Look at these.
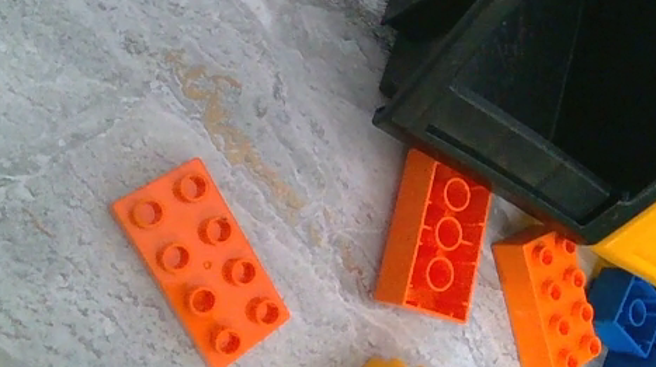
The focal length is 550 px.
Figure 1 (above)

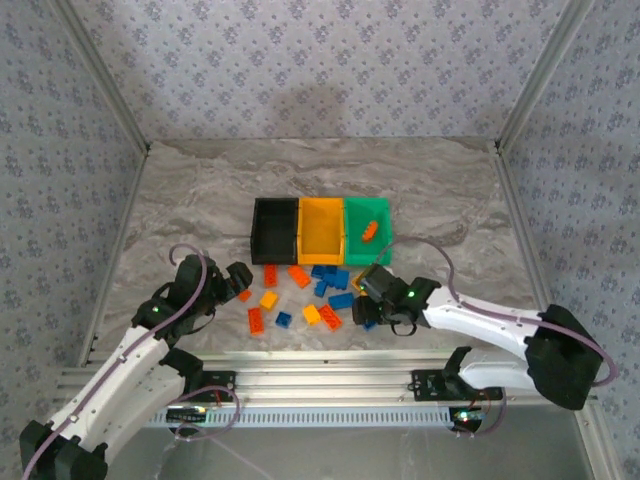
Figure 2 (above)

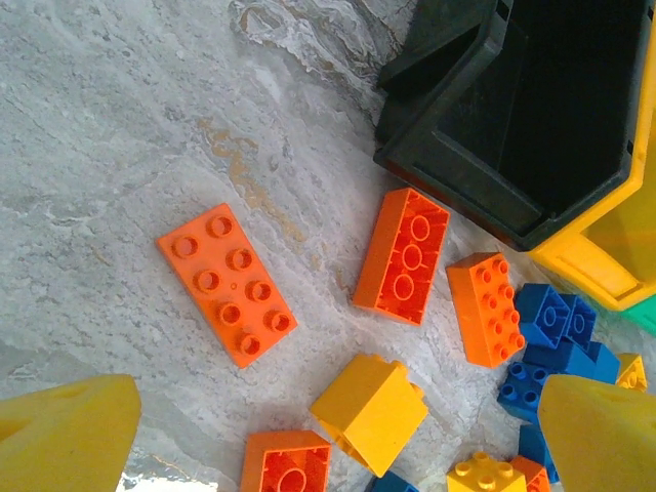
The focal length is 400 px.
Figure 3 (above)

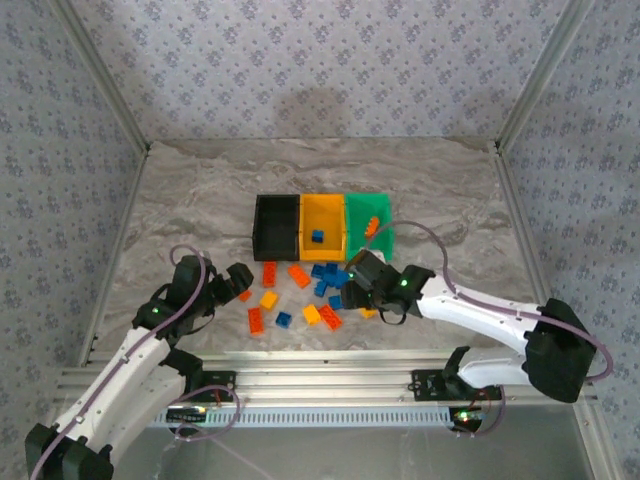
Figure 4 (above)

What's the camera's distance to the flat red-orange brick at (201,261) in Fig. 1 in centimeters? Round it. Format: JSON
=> {"estimate_cm": 18}
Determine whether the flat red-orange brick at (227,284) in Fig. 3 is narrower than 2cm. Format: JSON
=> {"estimate": false}
